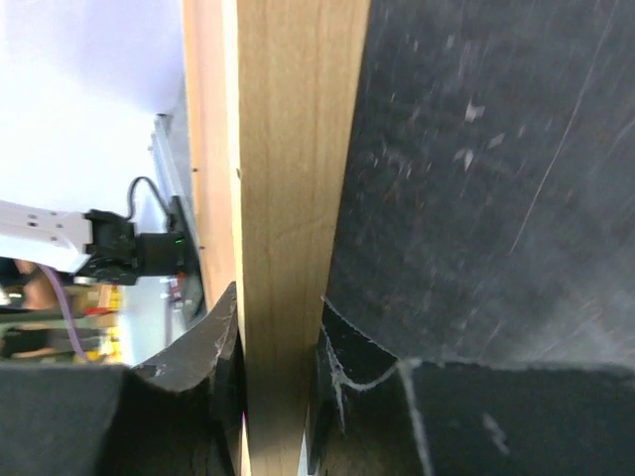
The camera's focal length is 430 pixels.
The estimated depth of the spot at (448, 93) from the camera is 9 inches.
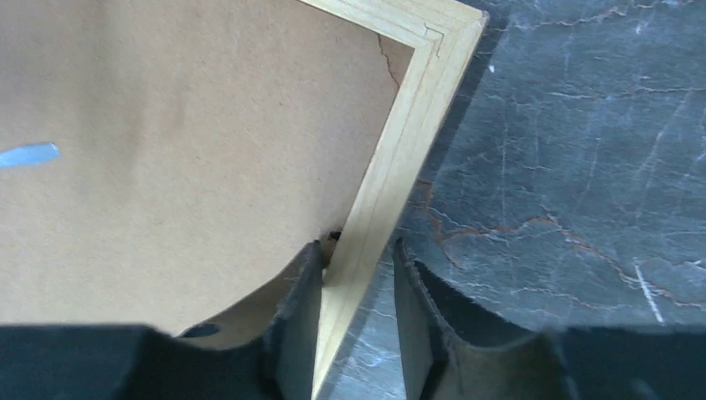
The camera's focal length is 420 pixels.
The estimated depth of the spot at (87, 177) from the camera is 7 inches.
